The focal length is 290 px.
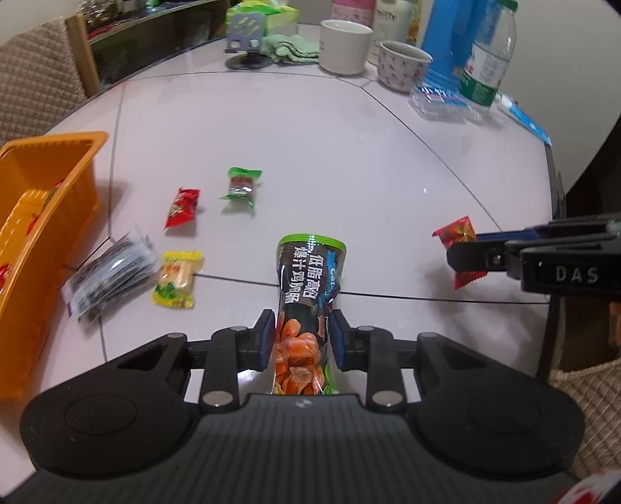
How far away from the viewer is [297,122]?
0.330 m

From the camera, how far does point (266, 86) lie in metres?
0.383

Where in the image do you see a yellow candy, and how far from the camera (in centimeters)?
(177,279), 19.2 centimeters

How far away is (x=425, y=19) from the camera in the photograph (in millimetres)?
480

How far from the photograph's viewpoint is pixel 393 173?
0.290 metres

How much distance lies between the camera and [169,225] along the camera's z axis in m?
0.223

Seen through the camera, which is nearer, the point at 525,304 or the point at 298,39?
the point at 525,304

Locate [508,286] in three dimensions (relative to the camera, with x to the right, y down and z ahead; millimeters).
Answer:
(195, 40, 223)

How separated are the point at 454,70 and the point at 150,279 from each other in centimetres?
55.7

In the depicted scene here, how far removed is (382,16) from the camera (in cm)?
38.1

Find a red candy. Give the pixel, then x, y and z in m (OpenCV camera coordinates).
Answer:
[182, 207], at (-0.100, -0.031, 0.224)

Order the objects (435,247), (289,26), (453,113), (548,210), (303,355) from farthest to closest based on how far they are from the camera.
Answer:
1. (289,26)
2. (453,113)
3. (548,210)
4. (435,247)
5. (303,355)

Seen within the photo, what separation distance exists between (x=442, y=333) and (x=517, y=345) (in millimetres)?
84

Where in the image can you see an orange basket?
(46, 186)

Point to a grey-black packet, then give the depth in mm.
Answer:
(108, 271), 177 mm

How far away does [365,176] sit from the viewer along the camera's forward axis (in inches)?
11.15

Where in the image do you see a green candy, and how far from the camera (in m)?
[241,186], 0.241 m

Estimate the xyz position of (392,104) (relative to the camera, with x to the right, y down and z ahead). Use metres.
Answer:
(0.131, -0.207, 0.378)

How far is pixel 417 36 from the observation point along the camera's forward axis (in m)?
0.486

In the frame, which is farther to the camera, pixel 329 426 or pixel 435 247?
pixel 435 247

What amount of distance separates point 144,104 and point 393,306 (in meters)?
0.427

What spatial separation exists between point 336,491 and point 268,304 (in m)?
0.170
